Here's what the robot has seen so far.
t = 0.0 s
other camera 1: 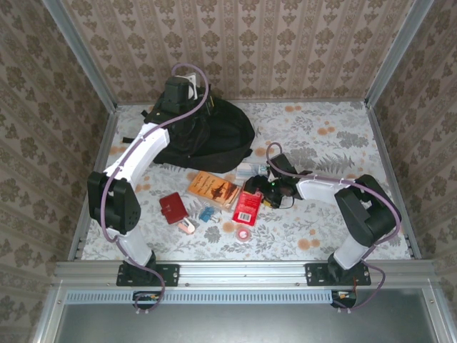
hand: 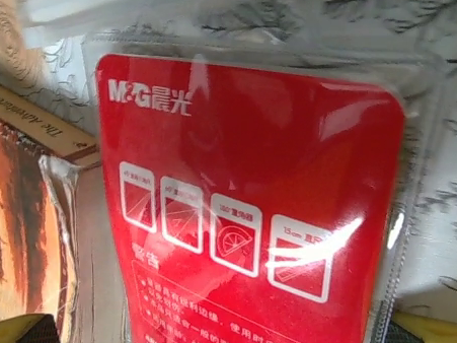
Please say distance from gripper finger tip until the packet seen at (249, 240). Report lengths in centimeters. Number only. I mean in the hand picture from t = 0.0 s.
2.4

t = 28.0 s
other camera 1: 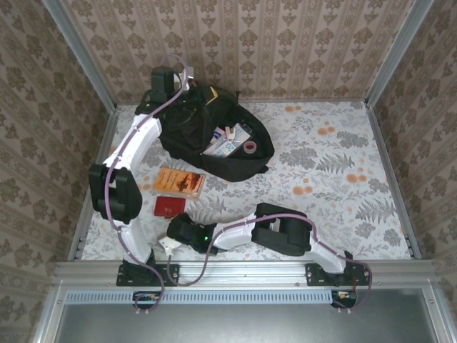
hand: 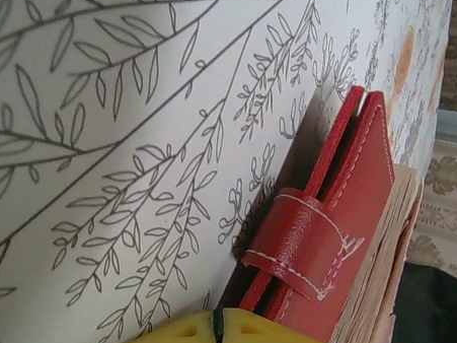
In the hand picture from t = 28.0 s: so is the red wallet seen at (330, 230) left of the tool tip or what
no

